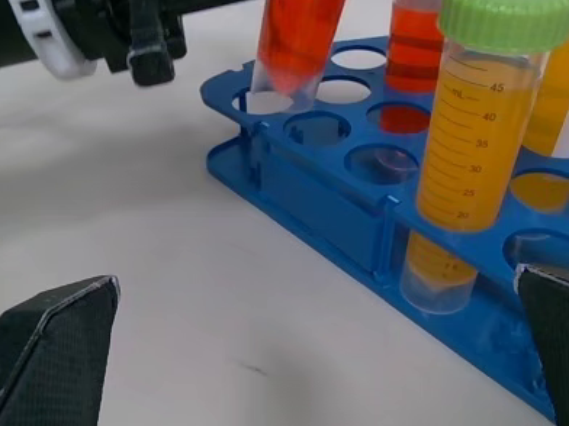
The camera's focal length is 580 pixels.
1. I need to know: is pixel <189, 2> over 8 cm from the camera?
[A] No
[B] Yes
B
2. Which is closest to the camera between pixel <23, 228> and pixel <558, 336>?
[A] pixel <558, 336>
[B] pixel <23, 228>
A
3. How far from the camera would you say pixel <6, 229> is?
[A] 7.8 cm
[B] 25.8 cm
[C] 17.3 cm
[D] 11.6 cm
B
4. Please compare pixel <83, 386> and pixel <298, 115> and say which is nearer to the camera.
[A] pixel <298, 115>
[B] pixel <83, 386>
B
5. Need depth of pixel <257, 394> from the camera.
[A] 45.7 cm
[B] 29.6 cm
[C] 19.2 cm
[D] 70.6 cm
C
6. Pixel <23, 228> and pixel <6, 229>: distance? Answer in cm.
0.8 cm
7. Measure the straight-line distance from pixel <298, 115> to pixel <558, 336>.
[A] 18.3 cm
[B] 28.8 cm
A
